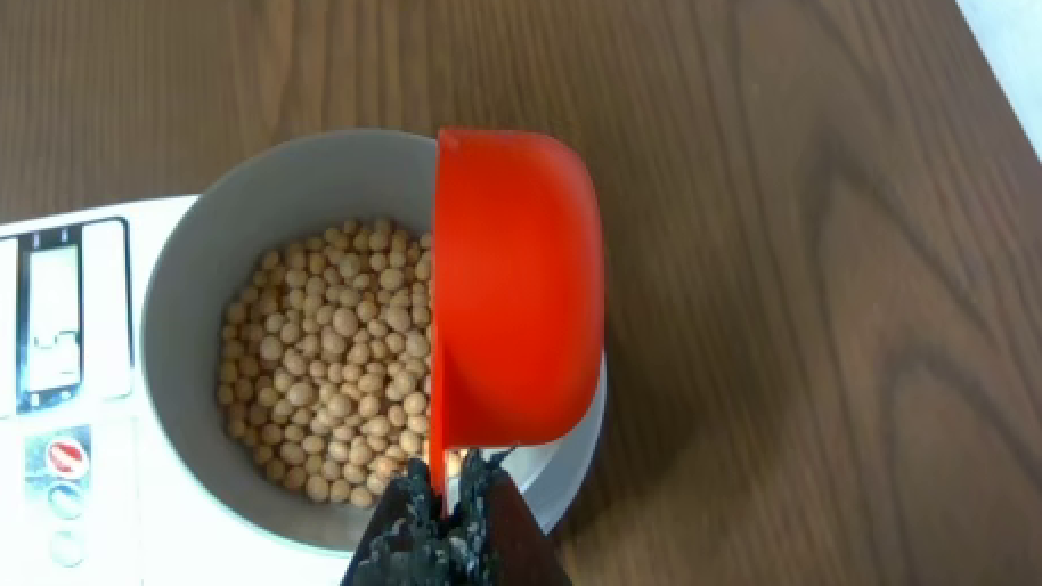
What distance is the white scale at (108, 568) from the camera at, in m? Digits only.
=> 0.23
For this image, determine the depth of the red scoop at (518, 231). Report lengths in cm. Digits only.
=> 12
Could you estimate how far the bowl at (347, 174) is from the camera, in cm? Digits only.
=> 23
